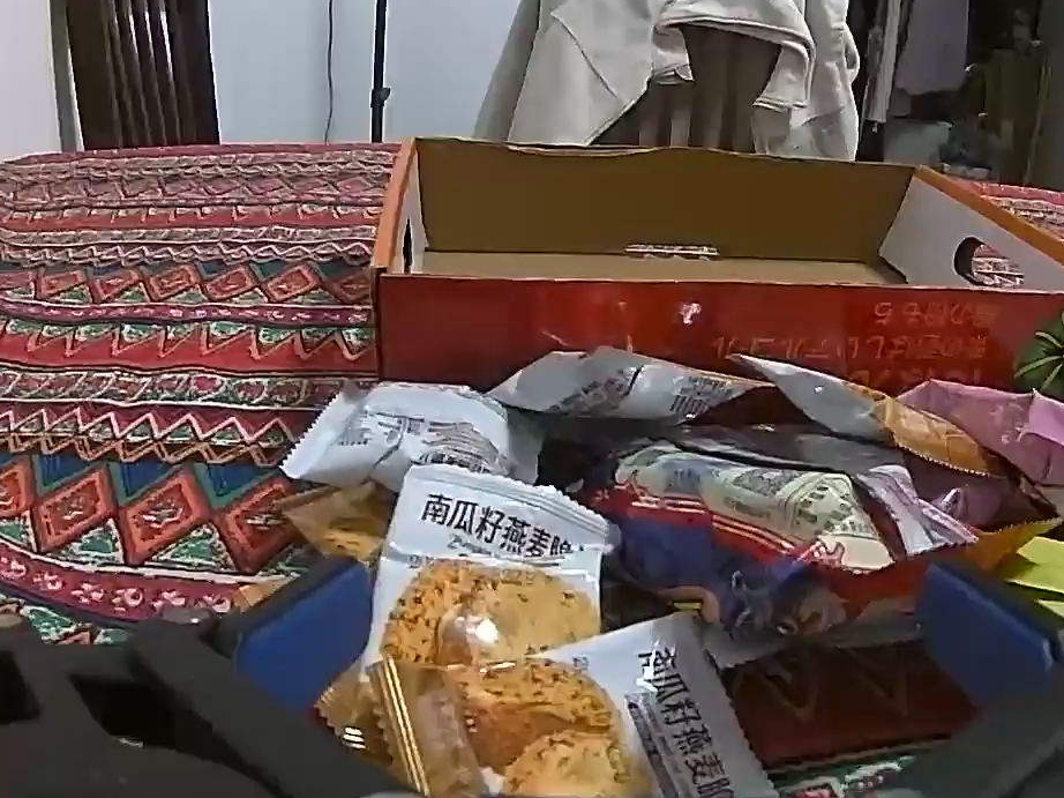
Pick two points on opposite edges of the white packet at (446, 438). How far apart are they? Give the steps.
True size: about 7.5 cm
Opposite edges: (306, 431), (539, 443)
Size in the image = sqrt((539 - 306)^2 + (443 - 431)^2) = 233 px
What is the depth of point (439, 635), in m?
0.188
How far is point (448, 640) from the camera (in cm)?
18.9
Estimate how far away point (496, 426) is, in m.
0.269
